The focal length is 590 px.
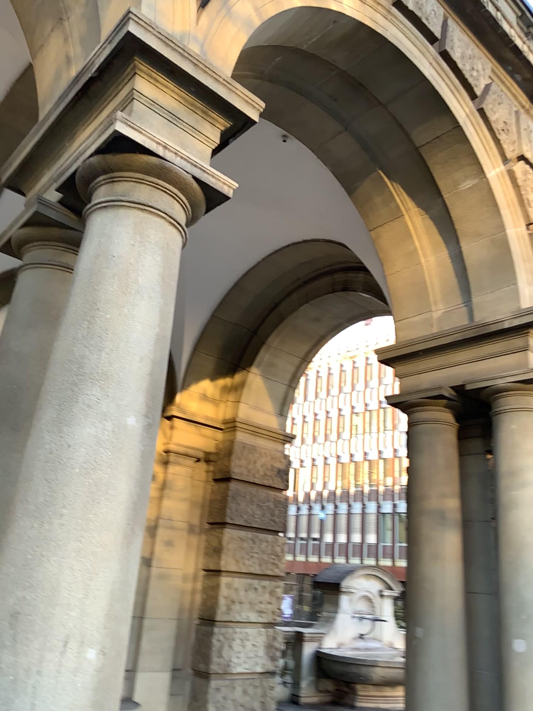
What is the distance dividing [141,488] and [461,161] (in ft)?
11.1

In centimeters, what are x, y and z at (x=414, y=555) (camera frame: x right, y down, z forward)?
(101, 142, 403)

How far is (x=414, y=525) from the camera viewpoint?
4.08 m

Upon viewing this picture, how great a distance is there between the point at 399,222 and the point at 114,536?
3.67m

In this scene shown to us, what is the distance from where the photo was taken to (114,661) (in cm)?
160

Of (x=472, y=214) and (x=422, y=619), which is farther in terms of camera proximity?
(x=472, y=214)

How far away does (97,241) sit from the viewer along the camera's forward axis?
6.58ft

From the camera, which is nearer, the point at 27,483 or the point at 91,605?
the point at 91,605

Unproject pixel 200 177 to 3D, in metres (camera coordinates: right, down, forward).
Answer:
(-0.24, -0.63, 2.18)

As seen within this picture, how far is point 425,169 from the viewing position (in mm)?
4328

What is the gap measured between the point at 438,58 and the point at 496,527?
3.30m

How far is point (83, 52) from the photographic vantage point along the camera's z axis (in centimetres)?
286

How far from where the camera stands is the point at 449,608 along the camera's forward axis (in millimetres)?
3828

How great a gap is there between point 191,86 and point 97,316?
987 mm

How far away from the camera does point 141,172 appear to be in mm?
2088

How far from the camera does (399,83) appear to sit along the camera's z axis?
3842 mm

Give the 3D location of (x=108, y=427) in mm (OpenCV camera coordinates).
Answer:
(-470, 238, 1763)

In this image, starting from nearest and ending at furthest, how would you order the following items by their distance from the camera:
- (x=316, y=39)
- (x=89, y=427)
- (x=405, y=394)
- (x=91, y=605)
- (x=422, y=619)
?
1. (x=91, y=605)
2. (x=89, y=427)
3. (x=316, y=39)
4. (x=422, y=619)
5. (x=405, y=394)

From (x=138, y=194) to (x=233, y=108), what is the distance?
55 cm

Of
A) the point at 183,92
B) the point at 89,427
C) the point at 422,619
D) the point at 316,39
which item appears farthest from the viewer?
the point at 422,619

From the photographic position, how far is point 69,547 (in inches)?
63.3

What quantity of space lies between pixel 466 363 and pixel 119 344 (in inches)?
118
